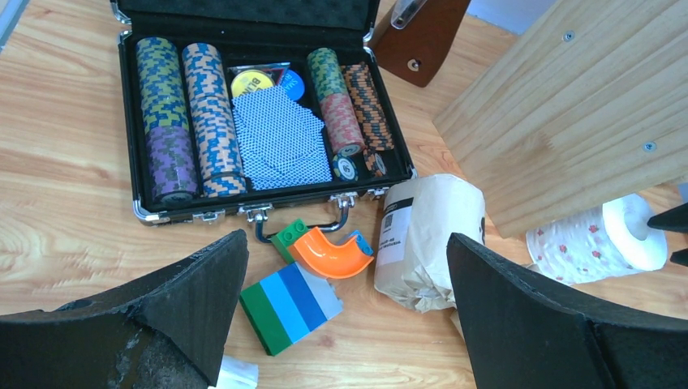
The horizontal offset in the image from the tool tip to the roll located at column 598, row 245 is 297 mm to the right.
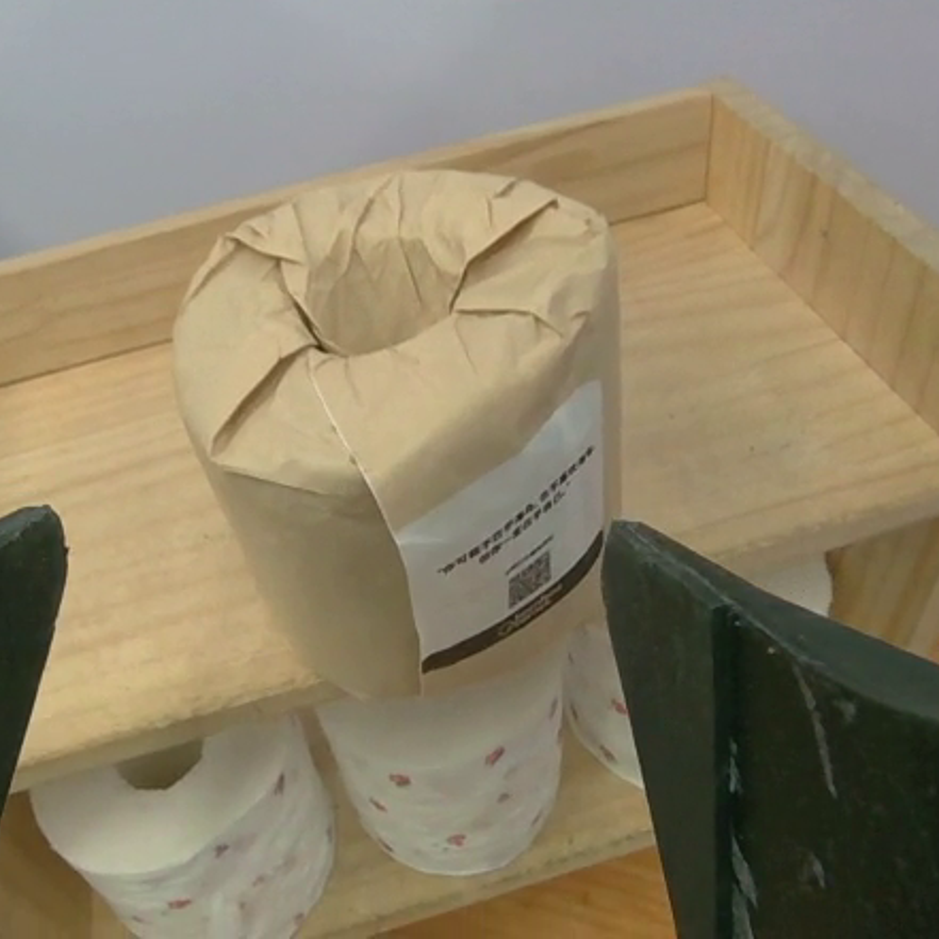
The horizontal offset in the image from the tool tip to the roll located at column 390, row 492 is 11 mm to the right.
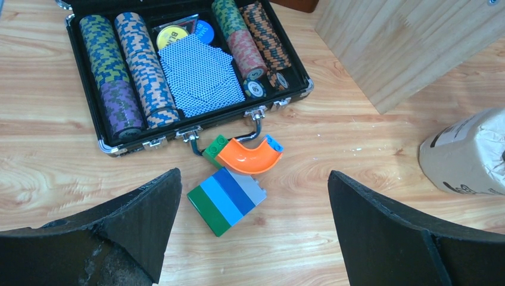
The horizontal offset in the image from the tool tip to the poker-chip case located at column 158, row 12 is 149 mm to the left.
